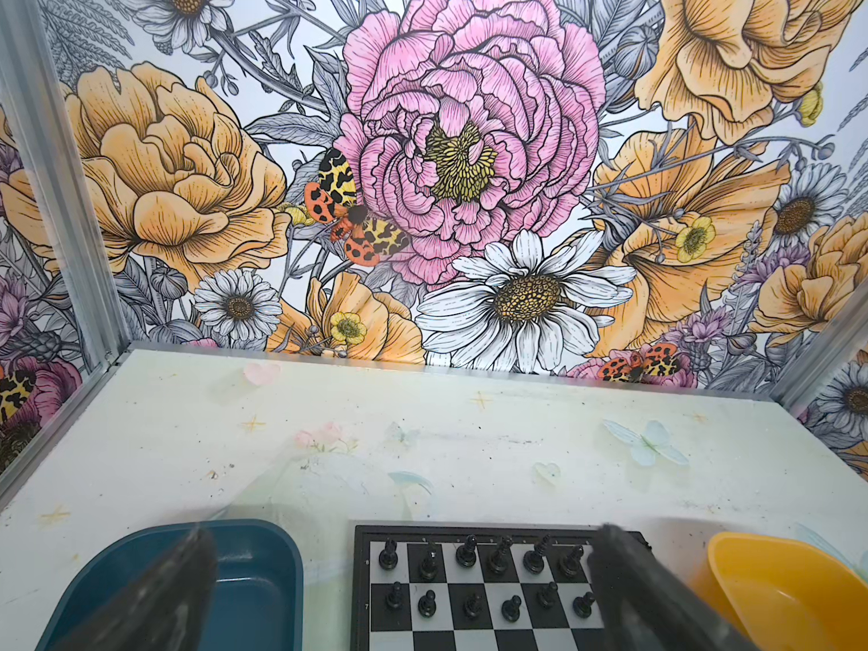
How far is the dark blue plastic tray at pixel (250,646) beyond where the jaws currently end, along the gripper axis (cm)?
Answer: 11.4 cm.
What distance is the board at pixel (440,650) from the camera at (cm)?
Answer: 6.2 cm.
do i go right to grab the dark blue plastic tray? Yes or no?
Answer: No.
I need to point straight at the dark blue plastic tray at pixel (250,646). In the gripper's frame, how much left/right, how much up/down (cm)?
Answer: Left by 12.5 cm / down by 26.8 cm.
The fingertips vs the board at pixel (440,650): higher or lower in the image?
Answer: Higher.
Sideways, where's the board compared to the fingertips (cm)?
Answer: Right by 0.6 cm.
